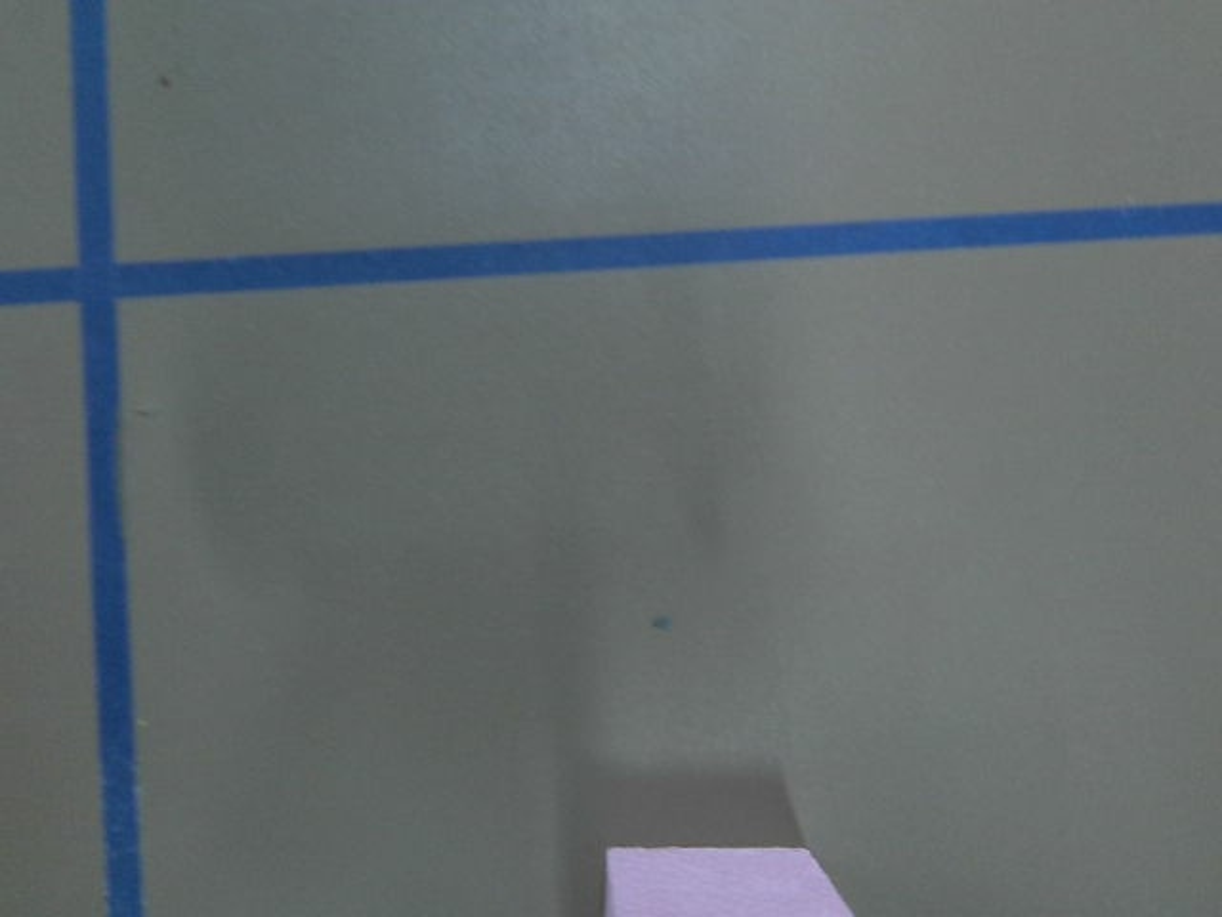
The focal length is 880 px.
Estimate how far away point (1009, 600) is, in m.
0.27
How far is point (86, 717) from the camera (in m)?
0.25
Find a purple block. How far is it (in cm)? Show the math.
Location: (669, 879)
Opposite edges: (608, 882), (831, 882)
Size in the image = 831 − 608 = 223 px
Actual size ≈ 6.1 cm
Depth = focal length × actual size ÷ size in the image = 880 × 6.1 ÷ 223 = 24.1 cm
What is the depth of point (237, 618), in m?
0.25
